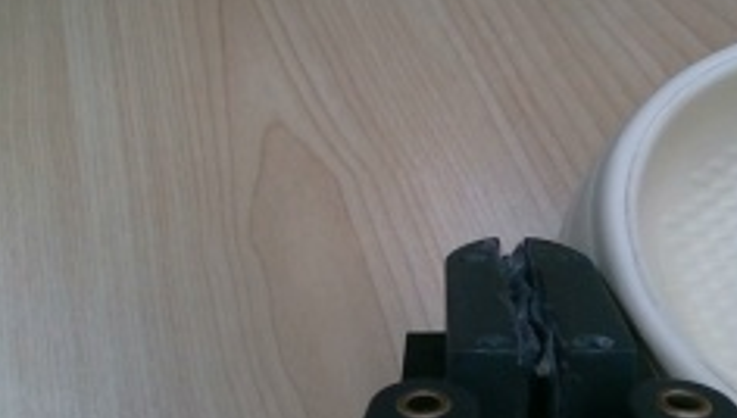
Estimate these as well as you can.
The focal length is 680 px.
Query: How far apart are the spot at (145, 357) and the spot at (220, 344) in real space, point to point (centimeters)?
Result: 1.5 cm.
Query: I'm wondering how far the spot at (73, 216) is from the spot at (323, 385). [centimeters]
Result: 7.3 cm.
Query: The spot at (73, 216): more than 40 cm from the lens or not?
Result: No.
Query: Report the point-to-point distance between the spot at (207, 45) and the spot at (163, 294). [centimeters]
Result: 7.4 cm.
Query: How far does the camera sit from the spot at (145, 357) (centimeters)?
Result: 14.4 cm.
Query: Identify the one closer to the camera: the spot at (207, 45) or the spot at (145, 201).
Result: The spot at (145, 201).
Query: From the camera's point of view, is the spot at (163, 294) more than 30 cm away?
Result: No.
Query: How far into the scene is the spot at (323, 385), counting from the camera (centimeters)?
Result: 13.6 cm.
